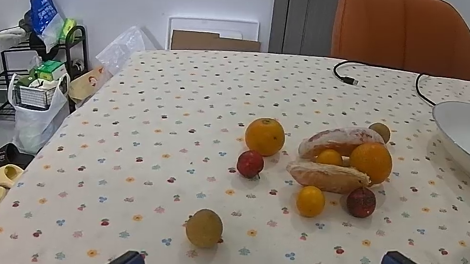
In real life, the one that is shorter in length out of the dark red fruit at pixel (360, 203) and the small orange at pixel (264, 136) is the dark red fruit.
Carrying the bigger orange at pixel (371, 157) to the small orange at pixel (264, 136) means a horizontal move to the left in the frame.
For the bigger orange at pixel (371, 157) versus the dark red fruit at pixel (360, 203) in the camera frame, the vertical direction is up.
The plastic bag at pixel (117, 53), compared to the bigger orange at pixel (371, 157), appears on the left side in the image.
compared to the dark red fruit at pixel (360, 203), the small orange at pixel (264, 136) is more to the left in this shot.
Pushing the plastic bag at pixel (117, 53) to the dark red fruit at pixel (360, 203) moves it, in depth from the camera, closer
toward the small orange at pixel (264, 136), the camera-relative depth direction for the plastic bag at pixel (117, 53): closer
Sliding the plastic bag at pixel (117, 53) over to the dark red fruit at pixel (360, 203) would move it in the image in this vertical direction: down.
